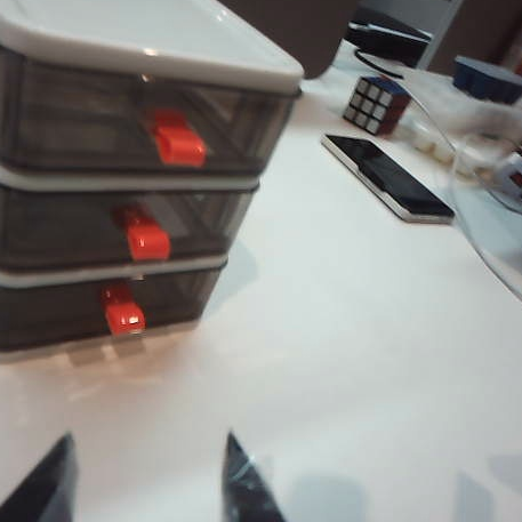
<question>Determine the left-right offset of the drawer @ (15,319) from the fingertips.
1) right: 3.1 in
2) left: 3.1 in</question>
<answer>2</answer>
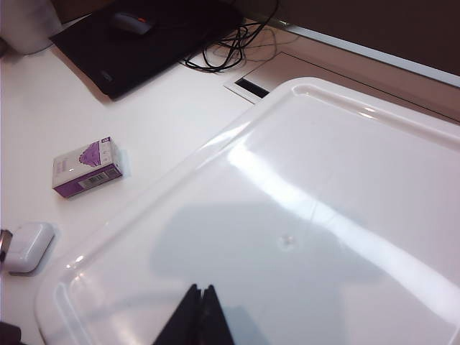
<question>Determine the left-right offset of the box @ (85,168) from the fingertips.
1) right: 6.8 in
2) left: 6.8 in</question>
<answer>2</answer>
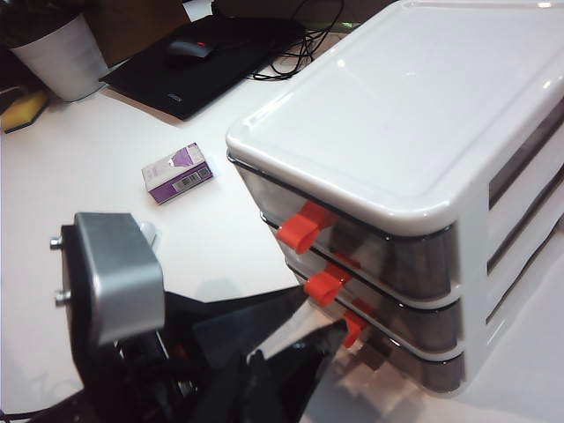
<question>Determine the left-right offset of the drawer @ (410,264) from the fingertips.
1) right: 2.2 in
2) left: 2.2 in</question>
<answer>1</answer>
